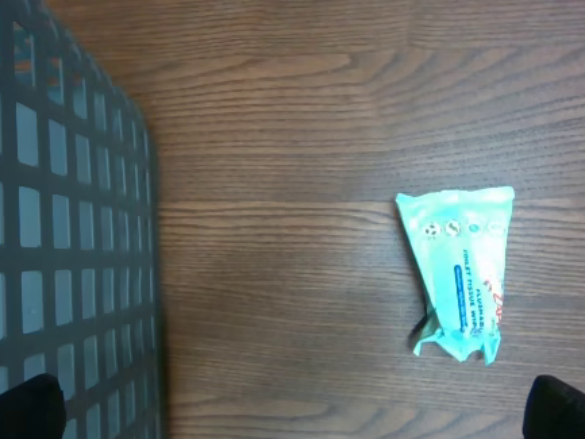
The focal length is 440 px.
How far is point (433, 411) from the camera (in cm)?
34.1
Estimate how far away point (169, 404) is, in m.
0.374
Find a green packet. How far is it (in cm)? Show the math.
Location: (454, 220)
Edges: (454, 191), (466, 357)
Size in pixels = sqrt((466 - 454)^2 + (357 - 191)^2) = 166 px
Actual size ≈ 12.6 cm
Depth = focal length * actual size / size in pixels = 440 * 12.6 / 166 = 33.4 cm
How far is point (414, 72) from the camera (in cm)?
35.0
